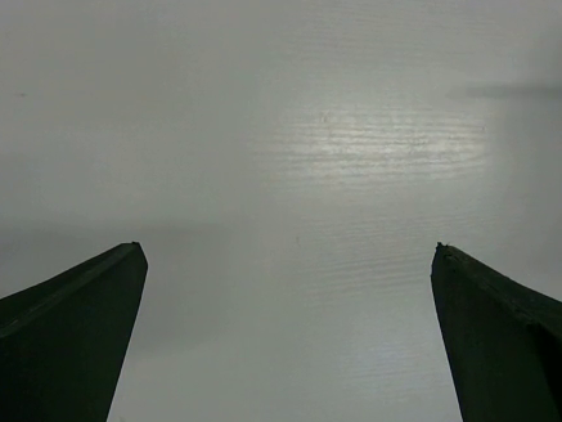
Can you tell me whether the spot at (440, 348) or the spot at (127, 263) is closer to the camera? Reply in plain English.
Depth-wise, of the spot at (440, 348) and the spot at (127, 263), the nearer is the spot at (127, 263).
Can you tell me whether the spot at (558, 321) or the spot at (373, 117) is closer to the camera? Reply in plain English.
Depth-wise, of the spot at (558, 321) and the spot at (373, 117), the nearer is the spot at (558, 321).
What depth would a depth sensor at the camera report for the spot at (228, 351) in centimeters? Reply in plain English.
The scene depth at the spot at (228, 351) is 32.8 centimetres.
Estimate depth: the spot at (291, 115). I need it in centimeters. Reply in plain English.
The spot at (291, 115) has a depth from the camera of 32.1 centimetres.
